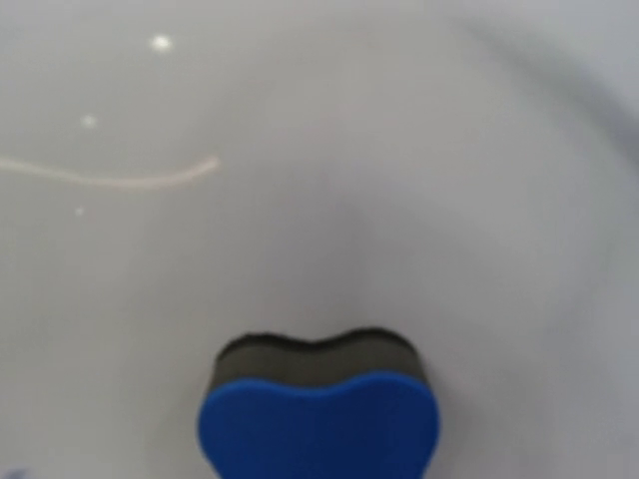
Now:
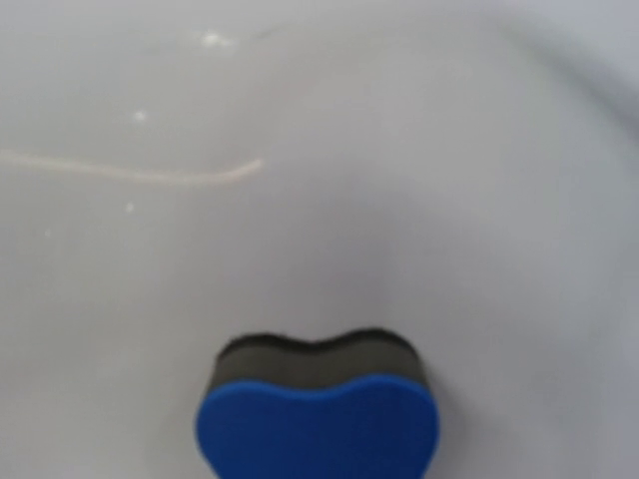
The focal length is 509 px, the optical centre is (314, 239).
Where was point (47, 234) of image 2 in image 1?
out of view
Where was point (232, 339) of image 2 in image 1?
moved
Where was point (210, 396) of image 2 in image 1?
on the gripper
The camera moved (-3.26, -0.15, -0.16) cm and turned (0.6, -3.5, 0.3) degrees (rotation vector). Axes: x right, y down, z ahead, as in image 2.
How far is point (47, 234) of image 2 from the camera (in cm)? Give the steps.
Same point in image 1: out of view, so can't triangulate
Depth ~ 8.7 cm
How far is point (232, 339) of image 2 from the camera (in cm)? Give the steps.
Same point in image 1: it moved, so can't triangulate
Depth ~ 9.1 cm
